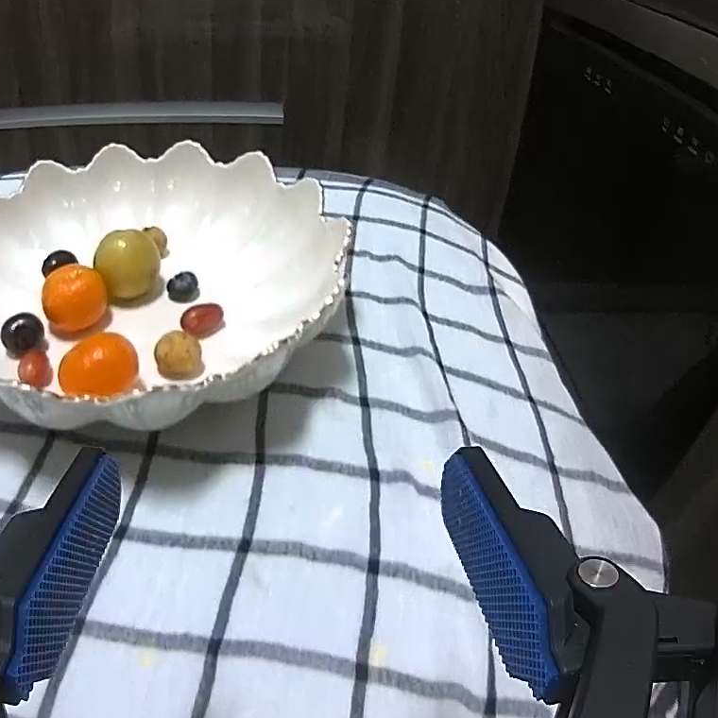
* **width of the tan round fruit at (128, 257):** 4.0 centimetres.
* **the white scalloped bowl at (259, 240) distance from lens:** 42.3 centimetres.
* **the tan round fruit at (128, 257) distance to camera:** 37.0 centimetres.
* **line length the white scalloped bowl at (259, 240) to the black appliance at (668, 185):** 44.4 centimetres.
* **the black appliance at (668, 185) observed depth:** 51.2 centimetres.
